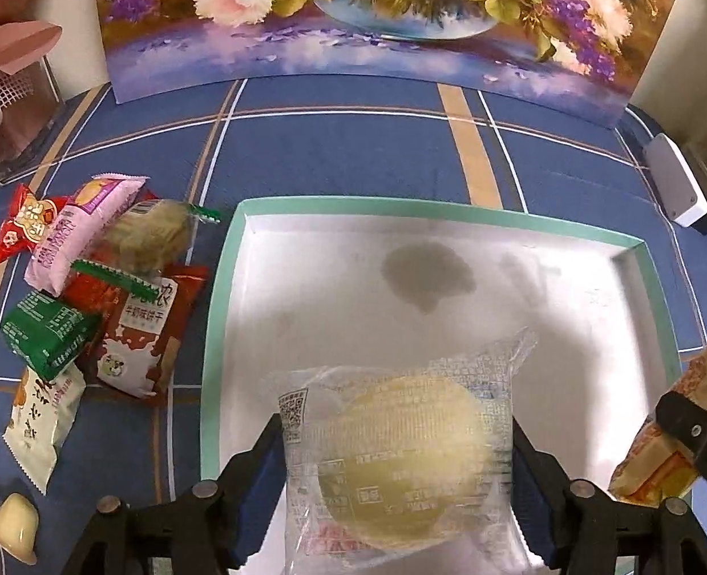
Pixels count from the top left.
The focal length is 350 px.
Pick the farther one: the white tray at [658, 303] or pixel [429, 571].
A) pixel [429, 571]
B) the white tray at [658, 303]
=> B
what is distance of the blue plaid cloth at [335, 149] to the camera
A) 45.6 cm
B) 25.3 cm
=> B
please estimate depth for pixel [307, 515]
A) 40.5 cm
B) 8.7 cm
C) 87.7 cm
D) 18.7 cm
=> B
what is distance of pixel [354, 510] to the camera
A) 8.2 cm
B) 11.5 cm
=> A
